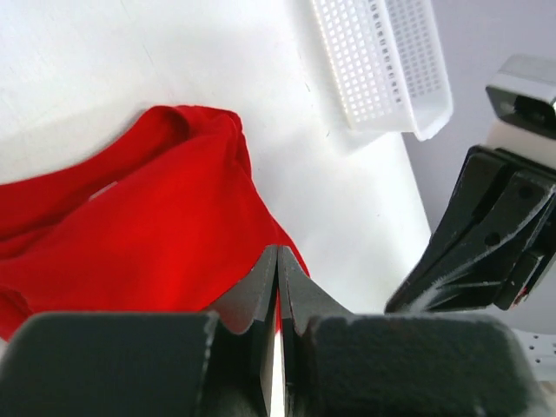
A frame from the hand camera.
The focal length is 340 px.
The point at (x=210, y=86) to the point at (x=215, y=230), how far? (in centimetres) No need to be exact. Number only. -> 14
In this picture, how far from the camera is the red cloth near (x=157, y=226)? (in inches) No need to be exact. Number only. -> 9
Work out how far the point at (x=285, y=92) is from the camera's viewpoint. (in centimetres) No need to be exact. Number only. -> 41
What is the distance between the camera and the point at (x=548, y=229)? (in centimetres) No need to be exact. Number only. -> 21
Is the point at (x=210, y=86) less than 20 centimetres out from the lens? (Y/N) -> N
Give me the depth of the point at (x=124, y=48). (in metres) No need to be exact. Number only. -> 0.26
